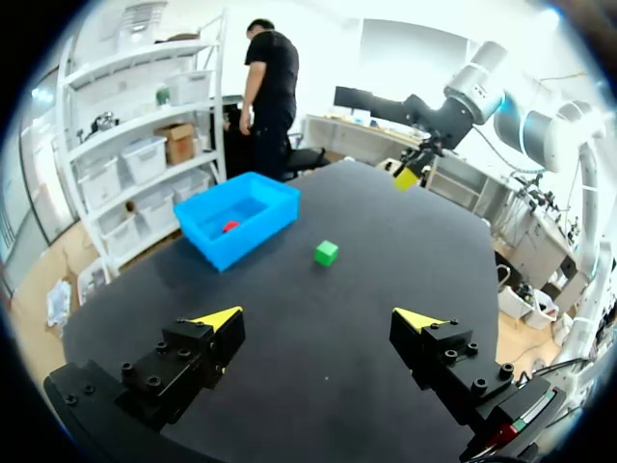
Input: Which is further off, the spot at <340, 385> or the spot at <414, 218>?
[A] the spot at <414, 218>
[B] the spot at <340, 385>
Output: [A]
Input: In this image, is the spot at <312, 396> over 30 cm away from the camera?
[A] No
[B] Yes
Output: [A]
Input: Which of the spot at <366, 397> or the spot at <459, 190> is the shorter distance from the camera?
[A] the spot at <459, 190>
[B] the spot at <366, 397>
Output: [B]
